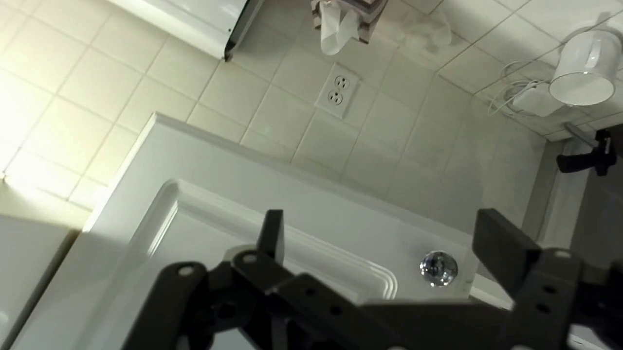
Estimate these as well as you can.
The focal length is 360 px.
So how far away from us is the spot at [277, 201] in this picture?

~35.1 cm.

does the spot at [110, 208] sit closer to the lens than the spot at [6, 233] does
Answer yes or no.

No.

quick q: the spot at [157, 55] farther from cam than the spot at [498, 291]? Answer yes or no.

Yes.

I'd like the distance from the camera to the spot at [165, 293].

~9.8 cm.

Is the gap between the camera and the spot at [178, 128] smaller than 21 cm? Answer yes or no.

No.

How far off is the spot at [165, 293] from the spot at [157, 55]?

~71.3 cm.

